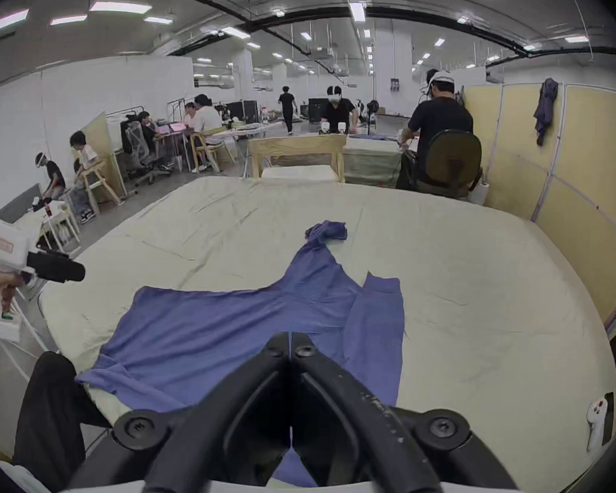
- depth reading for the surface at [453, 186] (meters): 1.23
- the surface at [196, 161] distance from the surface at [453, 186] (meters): 3.36
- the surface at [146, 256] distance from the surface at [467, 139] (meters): 1.67
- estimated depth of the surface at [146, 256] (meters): 0.58
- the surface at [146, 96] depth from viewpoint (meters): 3.47
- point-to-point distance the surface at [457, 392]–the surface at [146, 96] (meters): 6.48
